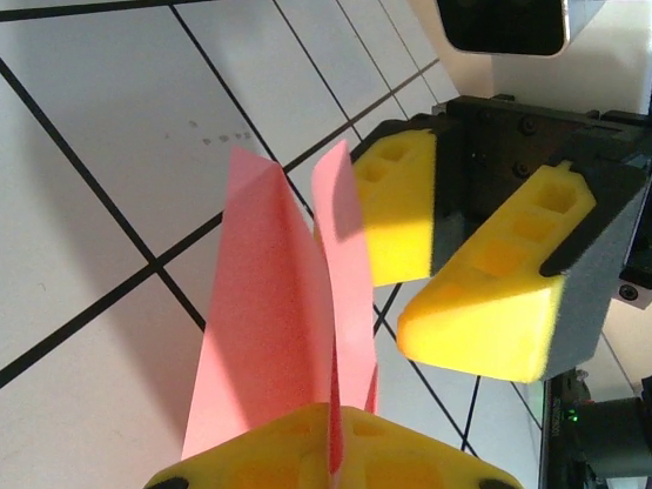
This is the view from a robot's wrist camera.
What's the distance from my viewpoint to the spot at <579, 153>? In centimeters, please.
The spot at <579, 153> sits about 12.8 cm away.
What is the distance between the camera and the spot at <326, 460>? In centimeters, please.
Its depth is about 6.8 cm.
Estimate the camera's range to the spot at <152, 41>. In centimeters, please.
That's 21.3 cm.
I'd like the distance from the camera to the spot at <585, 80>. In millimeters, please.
That's 148 mm.
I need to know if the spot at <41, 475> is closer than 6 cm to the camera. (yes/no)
no
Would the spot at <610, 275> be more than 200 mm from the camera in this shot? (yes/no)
no
